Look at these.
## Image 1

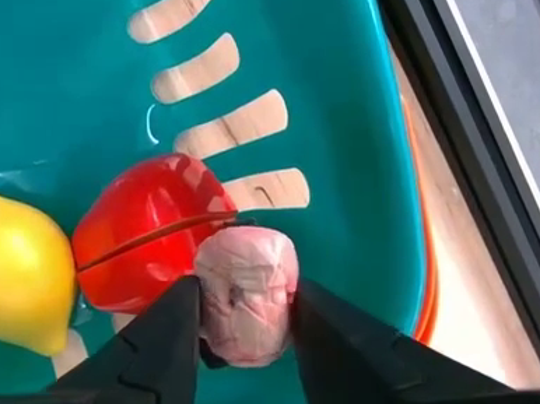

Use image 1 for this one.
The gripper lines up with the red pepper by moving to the left.
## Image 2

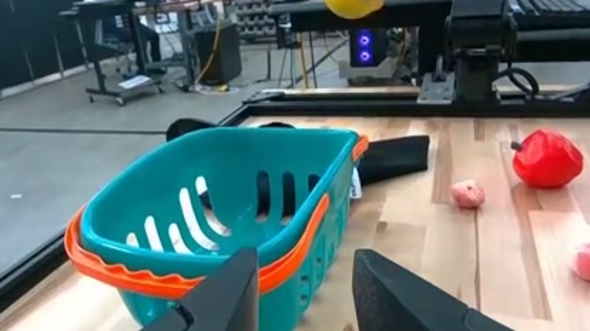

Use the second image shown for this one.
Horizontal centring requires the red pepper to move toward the left.
